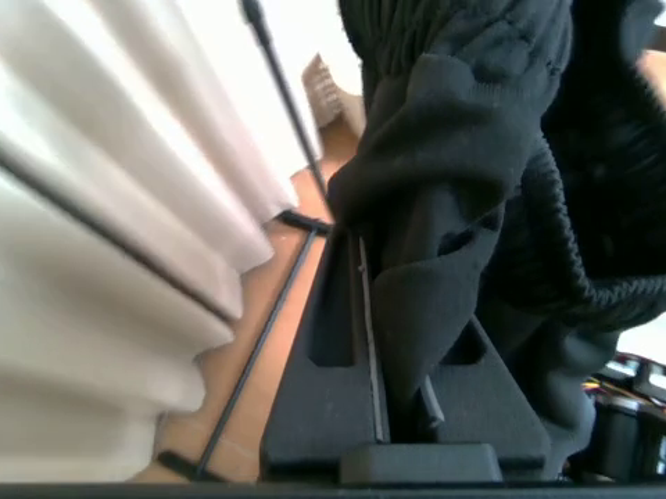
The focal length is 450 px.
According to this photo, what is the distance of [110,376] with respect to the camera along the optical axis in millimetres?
885

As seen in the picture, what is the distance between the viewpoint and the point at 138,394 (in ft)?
3.197

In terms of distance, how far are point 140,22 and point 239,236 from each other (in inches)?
21.94

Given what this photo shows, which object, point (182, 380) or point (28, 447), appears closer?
point (28, 447)

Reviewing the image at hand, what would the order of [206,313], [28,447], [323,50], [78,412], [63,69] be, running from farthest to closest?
[323,50]
[206,313]
[78,412]
[28,447]
[63,69]

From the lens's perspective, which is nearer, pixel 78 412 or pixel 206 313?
pixel 78 412

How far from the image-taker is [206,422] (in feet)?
4.063

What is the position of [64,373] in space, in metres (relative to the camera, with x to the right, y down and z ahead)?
(-0.467, 0.217, 0.794)

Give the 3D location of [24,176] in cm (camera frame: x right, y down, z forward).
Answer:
(-41.9, -9.9, 62.2)

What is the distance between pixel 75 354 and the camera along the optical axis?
0.816 m

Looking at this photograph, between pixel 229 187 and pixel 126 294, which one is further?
pixel 229 187

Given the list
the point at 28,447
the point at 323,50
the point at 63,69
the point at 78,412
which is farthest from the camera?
the point at 323,50

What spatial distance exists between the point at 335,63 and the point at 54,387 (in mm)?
1102

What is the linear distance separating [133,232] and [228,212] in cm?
29.6

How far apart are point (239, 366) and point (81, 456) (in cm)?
43.8

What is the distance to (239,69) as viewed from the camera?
3.530 feet

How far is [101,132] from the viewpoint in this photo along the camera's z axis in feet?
2.469

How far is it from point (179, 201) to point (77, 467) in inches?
23.08

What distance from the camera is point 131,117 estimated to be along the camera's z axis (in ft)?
2.461

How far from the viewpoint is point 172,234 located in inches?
38.45

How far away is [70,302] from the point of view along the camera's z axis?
0.827 meters

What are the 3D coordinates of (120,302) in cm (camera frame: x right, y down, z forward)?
(-42.6, 10.7, 91.5)

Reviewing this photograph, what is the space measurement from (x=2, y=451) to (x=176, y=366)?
1.372 feet
